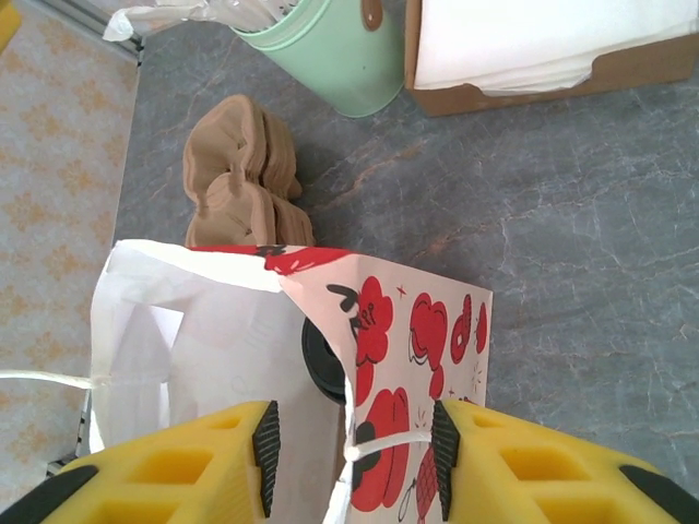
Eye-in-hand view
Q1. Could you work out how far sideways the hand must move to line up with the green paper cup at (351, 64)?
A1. 0.003m to the left, roughly.

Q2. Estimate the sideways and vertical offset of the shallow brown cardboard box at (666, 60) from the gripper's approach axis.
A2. Shift 0.217m to the right and 0.068m up.

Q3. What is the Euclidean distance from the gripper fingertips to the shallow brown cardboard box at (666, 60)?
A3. It's 0.343m.

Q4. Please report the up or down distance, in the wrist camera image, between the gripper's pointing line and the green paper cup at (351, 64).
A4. Move 0.062m up.

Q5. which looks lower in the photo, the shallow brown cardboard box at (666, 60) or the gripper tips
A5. The gripper tips are lower in the photo.

